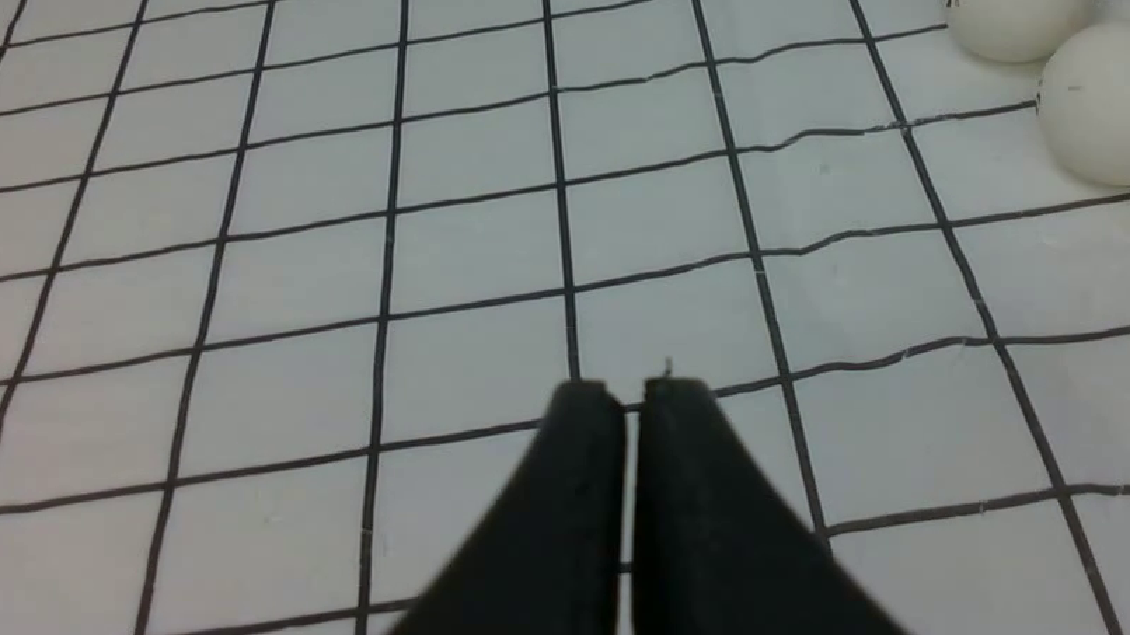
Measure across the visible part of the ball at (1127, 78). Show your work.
True size ≈ 4.2 cm
Edges: (1127, 20), (1127, 185)
Size in pixels = 185 - 20 = 165 px
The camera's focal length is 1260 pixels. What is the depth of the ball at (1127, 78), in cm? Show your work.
Distance = focal length · true size / size in pixels = 1260 · 4.2 / 165 = 32.1 cm
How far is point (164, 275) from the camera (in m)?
0.354
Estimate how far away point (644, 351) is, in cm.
31.2
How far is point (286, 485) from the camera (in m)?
0.298
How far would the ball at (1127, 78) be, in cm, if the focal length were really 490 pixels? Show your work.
Distance = focal length · true size / size in pixels = 490 · 4.2 / 165 = 12.5 cm
